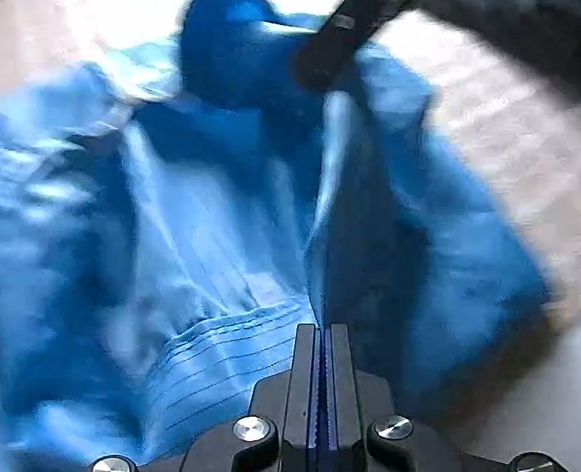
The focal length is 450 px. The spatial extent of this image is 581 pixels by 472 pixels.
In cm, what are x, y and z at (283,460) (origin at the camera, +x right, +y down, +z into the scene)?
(-0.2, 3.9, 7.2)

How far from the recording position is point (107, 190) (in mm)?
181

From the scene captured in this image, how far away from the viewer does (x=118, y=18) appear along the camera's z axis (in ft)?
1.157

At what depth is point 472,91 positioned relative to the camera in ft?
1.014

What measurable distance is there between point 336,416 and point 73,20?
420 millimetres

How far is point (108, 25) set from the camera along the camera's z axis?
34.8cm

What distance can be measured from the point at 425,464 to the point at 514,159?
0.874ft

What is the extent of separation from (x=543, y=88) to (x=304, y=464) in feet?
1.154

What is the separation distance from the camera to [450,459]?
64mm

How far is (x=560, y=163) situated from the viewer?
279 millimetres

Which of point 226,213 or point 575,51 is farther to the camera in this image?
point 575,51

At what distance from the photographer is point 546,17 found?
0.941 ft

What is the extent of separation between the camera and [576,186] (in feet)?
0.887

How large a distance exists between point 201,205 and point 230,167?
0.020m

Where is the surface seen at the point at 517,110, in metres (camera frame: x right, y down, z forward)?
(0.169, -0.093, 0.301)

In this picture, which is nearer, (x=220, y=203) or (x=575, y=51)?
(x=220, y=203)

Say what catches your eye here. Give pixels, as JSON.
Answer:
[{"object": "blue striped garment", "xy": [96, 228]}]
